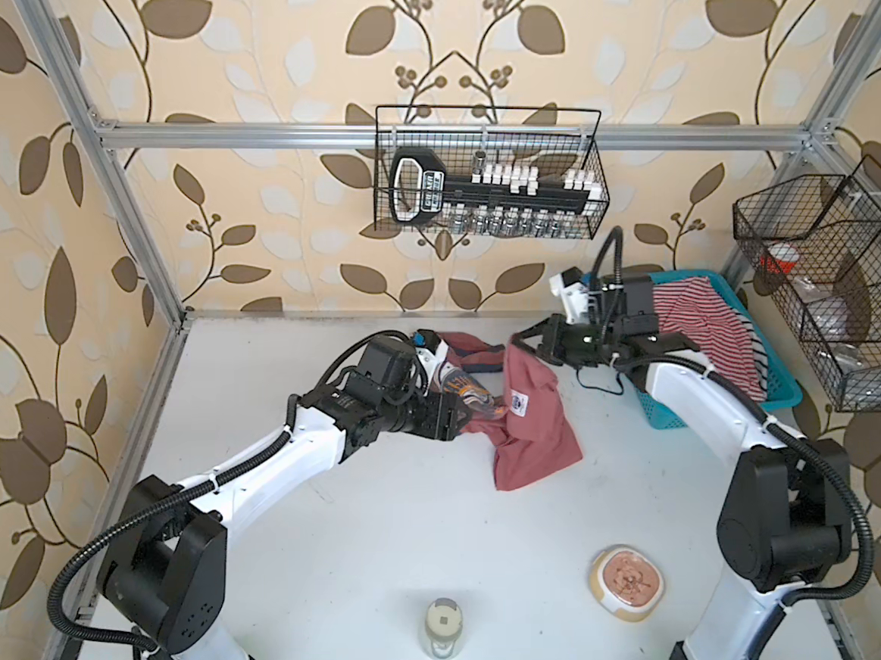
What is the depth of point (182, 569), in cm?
44.3
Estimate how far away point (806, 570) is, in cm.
52.0
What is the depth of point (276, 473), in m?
0.525
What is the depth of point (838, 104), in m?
0.875
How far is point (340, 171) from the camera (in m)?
0.996
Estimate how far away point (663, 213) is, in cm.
106.4
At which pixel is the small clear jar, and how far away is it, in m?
(442, 631), 0.725 m
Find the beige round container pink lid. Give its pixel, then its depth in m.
(627, 582), 0.840 m
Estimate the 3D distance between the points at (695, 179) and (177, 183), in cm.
94.6
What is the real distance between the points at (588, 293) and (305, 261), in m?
0.594
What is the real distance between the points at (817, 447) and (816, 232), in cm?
57.5
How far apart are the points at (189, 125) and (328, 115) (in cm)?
23.7
